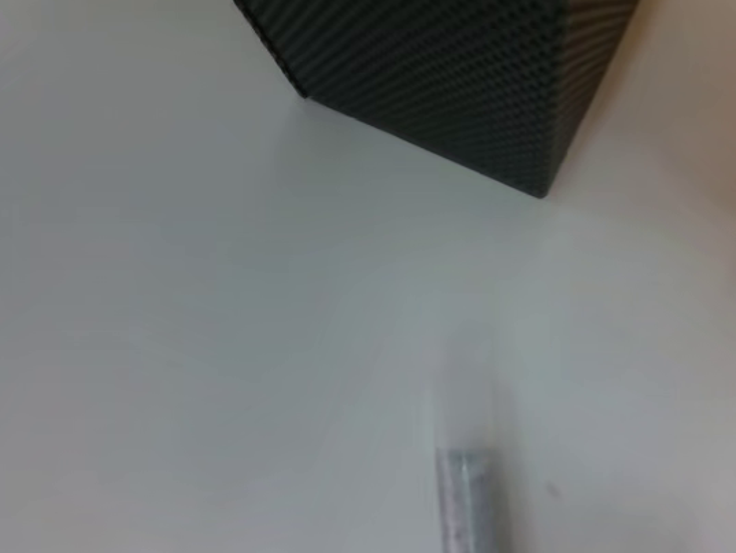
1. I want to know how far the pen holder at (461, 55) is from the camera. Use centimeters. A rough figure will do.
14cm
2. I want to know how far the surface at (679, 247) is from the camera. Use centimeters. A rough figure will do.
20cm
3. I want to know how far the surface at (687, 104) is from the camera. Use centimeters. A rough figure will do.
20cm
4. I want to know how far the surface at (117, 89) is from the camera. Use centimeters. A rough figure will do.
23cm
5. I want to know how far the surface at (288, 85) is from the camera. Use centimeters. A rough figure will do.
22cm
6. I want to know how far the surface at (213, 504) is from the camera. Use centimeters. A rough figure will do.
21cm
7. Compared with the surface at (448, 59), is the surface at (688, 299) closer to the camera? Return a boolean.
False
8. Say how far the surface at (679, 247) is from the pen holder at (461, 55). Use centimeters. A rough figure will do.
9cm
